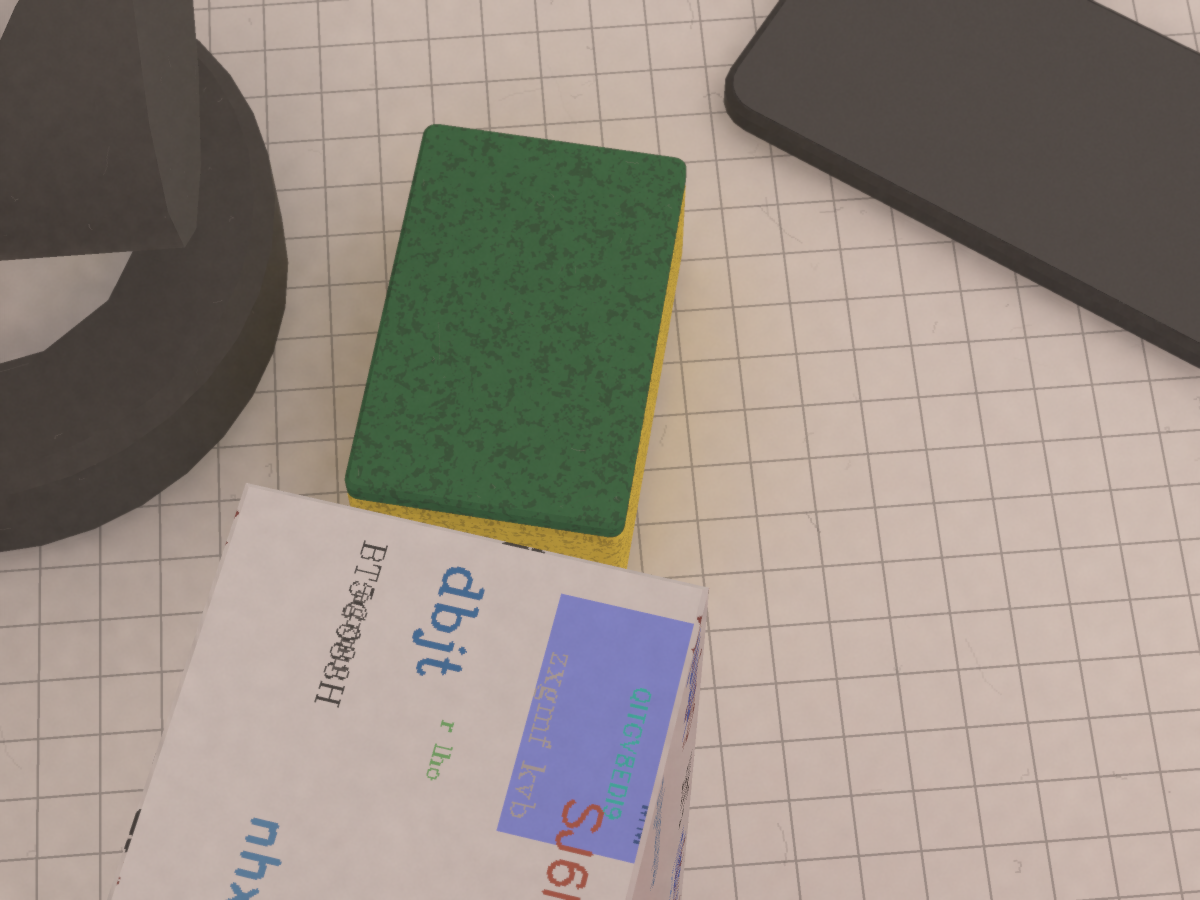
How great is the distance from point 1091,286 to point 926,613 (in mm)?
84

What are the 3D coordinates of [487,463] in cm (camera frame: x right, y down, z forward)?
(-2.3, 0.3, 54.4)

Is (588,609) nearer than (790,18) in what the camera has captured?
Yes

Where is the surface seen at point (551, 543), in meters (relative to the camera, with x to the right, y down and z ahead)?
(-0.010, 0.019, 0.550)

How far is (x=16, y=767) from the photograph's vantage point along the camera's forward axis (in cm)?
55.7

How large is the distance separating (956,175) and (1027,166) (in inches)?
0.64

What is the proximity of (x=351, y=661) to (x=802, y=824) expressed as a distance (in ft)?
0.640

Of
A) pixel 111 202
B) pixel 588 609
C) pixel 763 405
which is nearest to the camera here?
pixel 588 609

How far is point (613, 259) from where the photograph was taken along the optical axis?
22.22 inches

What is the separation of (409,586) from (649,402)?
0.189 m

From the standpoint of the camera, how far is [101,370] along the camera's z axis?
1.828ft

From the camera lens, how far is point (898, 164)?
0.609m

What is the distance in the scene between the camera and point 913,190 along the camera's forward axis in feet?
1.989

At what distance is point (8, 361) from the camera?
1.831ft

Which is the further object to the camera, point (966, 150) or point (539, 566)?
point (966, 150)

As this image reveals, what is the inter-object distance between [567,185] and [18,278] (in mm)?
117

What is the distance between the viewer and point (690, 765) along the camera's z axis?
17.47 inches

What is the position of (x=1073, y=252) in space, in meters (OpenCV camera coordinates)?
(0.105, -0.044, 0.599)

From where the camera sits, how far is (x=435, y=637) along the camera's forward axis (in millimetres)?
380

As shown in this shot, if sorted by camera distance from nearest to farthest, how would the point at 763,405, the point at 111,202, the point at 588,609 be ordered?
the point at 588,609, the point at 111,202, the point at 763,405

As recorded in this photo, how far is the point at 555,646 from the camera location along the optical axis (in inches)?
14.92

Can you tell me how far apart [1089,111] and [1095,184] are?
0.019m
